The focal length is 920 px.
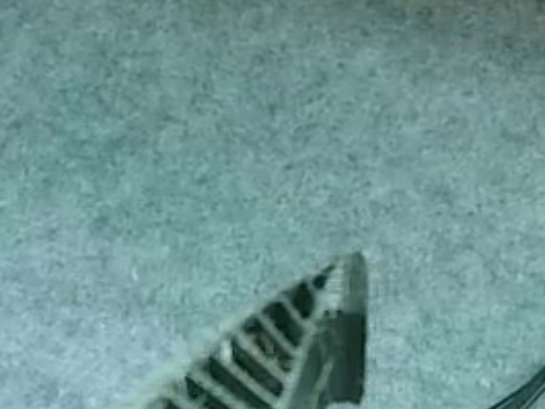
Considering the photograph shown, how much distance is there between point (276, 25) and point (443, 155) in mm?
84

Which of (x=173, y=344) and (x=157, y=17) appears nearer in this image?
(x=173, y=344)

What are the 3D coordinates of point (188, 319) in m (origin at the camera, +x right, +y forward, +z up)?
(-0.028, 0.330, -0.039)

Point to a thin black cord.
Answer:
(535, 391)

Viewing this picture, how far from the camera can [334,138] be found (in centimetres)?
34.3

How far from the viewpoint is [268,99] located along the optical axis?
35.2cm

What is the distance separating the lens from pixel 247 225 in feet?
1.109

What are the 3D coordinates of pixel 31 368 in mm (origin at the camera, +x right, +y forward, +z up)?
(-77, 332, -53)

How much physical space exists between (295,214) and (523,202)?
0.269ft

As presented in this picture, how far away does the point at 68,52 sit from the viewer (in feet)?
1.217

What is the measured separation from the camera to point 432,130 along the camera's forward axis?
1.109 ft

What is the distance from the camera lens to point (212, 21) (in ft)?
1.202

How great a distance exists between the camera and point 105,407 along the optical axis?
0.325m

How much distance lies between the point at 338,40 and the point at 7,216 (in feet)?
0.440

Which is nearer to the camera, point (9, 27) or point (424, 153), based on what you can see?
point (424, 153)

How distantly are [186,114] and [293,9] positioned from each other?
0.058 metres

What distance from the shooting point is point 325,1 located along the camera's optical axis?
0.362 meters
